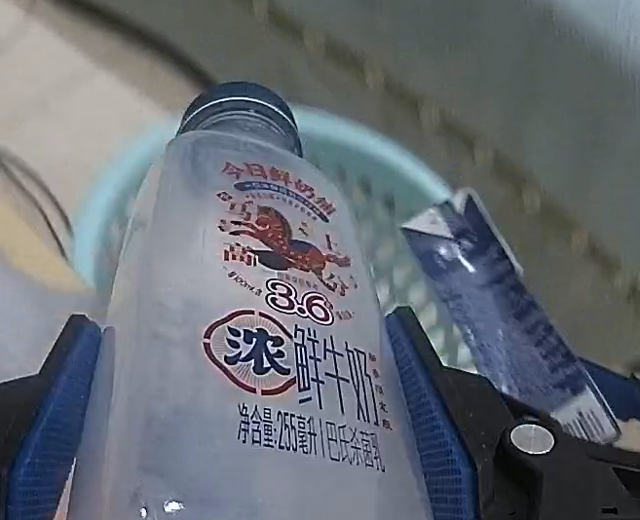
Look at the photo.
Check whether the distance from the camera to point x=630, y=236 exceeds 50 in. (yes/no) no
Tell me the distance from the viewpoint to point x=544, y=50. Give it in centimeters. 57.2 cm
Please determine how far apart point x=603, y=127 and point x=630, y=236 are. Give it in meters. 0.147 m
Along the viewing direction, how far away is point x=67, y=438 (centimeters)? 9.0 cm
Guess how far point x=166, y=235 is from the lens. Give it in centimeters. 11.8 cm
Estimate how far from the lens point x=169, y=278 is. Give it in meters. 0.109 m
